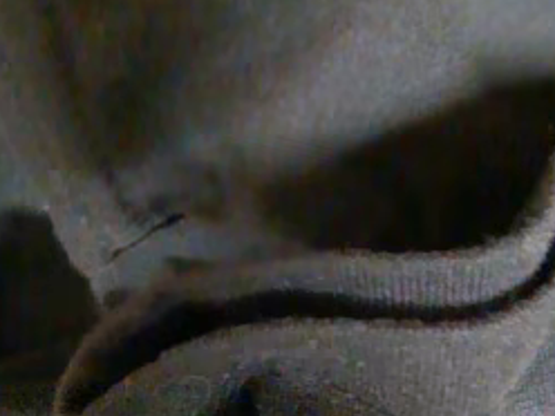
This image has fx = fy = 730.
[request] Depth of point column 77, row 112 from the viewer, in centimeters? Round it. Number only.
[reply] 12
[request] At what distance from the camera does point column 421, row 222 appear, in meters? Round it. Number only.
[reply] 0.13
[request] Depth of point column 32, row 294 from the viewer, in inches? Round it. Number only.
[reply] 6
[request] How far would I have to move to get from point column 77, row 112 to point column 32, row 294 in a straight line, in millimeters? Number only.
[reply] 51
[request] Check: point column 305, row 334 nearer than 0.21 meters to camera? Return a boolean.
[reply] True
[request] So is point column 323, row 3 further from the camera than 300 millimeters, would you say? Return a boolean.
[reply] False
